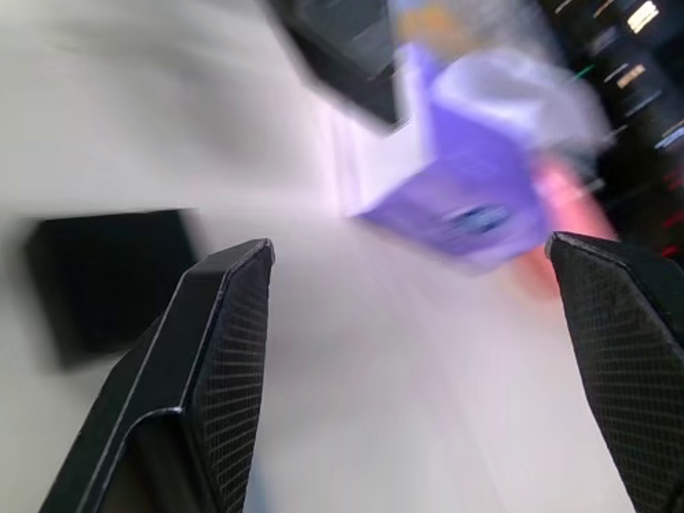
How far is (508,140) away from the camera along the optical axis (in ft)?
1.128

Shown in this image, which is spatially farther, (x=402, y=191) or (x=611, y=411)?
(x=402, y=191)

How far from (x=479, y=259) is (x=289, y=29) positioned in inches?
10.57

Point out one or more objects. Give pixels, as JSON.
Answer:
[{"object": "box", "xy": [114, 281]}]

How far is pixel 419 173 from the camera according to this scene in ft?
0.900

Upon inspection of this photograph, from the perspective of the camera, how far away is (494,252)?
0.341 m

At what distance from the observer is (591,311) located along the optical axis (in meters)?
0.087

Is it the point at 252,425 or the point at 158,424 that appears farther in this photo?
the point at 252,425

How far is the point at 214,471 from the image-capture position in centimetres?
6.7

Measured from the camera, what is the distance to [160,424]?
0.060m

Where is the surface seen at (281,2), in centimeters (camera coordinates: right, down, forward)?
(-1.1, -4.8, 10.0)

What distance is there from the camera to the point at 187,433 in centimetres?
6.1

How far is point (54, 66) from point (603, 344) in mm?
222

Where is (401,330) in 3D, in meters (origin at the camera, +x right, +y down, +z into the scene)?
(0.032, 0.040, 0.291)

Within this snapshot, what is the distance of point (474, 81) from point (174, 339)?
29.0cm

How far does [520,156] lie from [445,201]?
3.03 inches

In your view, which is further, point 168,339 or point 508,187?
point 508,187

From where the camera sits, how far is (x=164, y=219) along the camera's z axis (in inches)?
7.75
